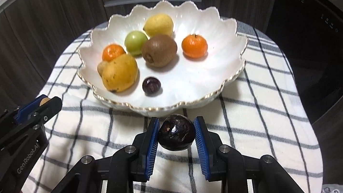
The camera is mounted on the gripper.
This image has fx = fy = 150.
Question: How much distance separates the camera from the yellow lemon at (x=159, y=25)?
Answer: 27.9 centimeters.

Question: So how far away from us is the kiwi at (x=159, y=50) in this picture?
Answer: 22.9 centimeters.

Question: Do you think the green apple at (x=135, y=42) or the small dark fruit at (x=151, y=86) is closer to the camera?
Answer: The small dark fruit.

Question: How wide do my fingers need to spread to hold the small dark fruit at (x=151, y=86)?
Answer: 2.7 centimeters.

